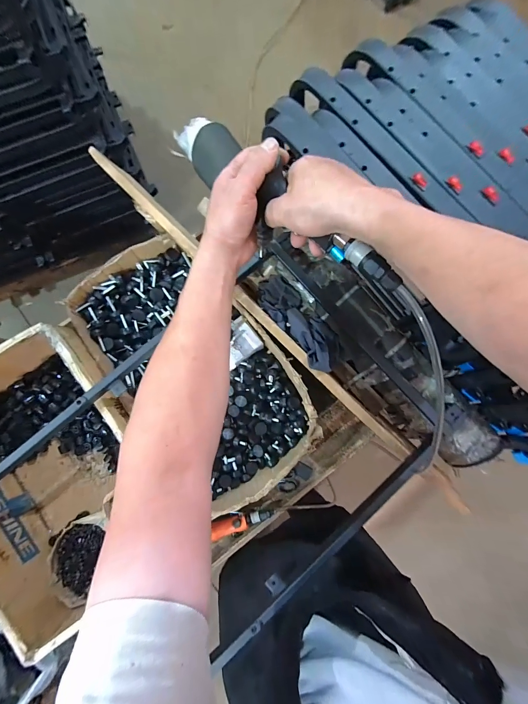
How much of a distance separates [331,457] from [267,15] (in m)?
2.492

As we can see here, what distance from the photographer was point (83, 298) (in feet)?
2.150

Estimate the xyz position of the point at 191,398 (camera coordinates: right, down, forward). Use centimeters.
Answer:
(-7.3, 4.7, 28.8)

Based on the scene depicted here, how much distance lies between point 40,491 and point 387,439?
83.3cm

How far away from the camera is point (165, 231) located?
64.8cm

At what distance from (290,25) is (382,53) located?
1968 mm

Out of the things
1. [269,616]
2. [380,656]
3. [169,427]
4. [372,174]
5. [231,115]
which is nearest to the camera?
[169,427]

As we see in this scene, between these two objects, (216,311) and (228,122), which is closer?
(216,311)

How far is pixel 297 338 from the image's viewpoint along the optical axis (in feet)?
1.941

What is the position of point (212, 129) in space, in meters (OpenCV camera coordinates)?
(-0.115, -0.501, 0.650)

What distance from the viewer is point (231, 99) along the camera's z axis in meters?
1.699

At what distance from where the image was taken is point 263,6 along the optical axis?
1726 mm

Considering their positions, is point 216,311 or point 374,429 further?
point 374,429

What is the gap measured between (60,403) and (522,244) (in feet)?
2.756

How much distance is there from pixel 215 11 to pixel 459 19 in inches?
76.47

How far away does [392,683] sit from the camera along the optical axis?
0.268 metres

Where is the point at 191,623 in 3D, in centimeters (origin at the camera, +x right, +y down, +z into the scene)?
(-4.9, 18.4, 19.5)

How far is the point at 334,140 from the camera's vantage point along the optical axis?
16.94 inches

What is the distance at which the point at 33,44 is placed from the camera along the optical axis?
666mm

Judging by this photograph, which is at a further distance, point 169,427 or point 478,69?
point 478,69

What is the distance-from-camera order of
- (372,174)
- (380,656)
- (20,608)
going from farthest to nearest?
(20,608)
(372,174)
(380,656)

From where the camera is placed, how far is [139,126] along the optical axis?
1.679 meters

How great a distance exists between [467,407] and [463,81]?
55.2 centimetres
